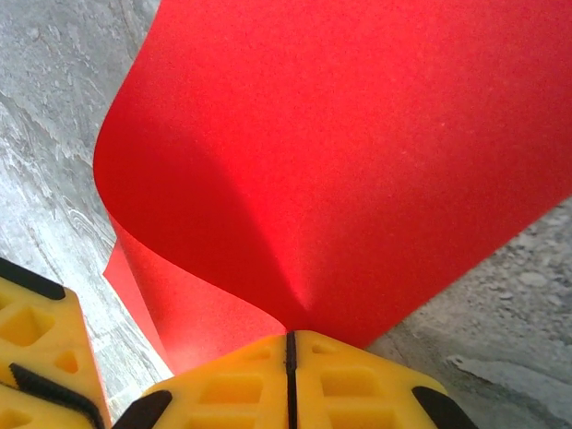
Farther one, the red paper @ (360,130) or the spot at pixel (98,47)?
The spot at pixel (98,47)

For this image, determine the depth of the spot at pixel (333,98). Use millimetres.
70 mm

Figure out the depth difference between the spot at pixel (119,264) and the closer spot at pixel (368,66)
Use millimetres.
107 mm

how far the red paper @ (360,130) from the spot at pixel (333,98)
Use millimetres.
8 mm

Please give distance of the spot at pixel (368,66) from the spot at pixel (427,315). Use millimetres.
48 mm

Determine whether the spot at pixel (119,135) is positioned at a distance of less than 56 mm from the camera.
No

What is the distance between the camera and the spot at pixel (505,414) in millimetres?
67 mm

